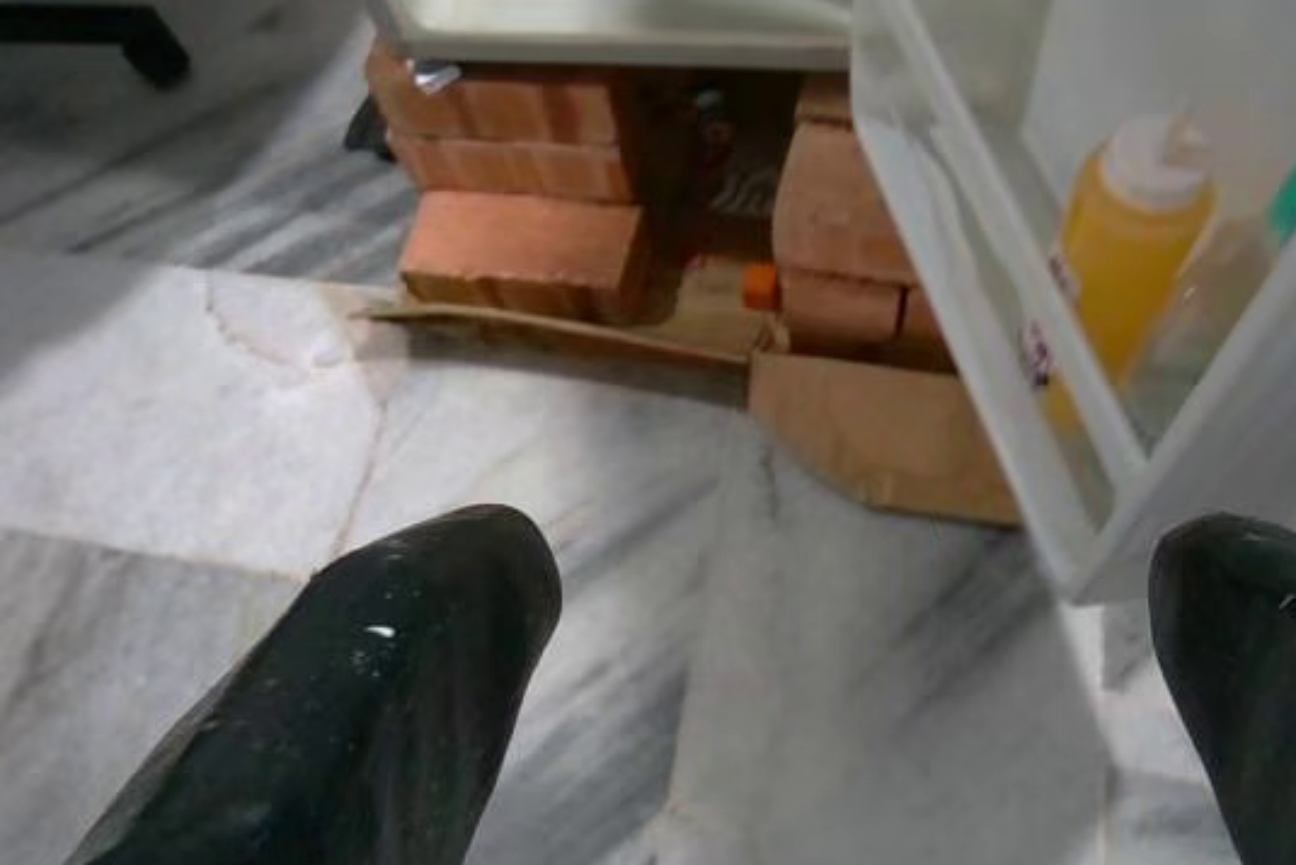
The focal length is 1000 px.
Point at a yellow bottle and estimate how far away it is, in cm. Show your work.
Pixel: (1144, 197)
Edges: (1069, 212), (1178, 265)
Size in pixels = sqrt((1178 - 1069)^2 + (265 - 212)^2) = 121 px
Actual size: about 5.0 cm
Depth = focal length * actual size / size in pixels = 1000 * 5.0 / 121 = 41.3 cm
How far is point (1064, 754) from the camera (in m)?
0.73
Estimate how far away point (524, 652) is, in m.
0.10
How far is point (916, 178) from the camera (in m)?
0.58
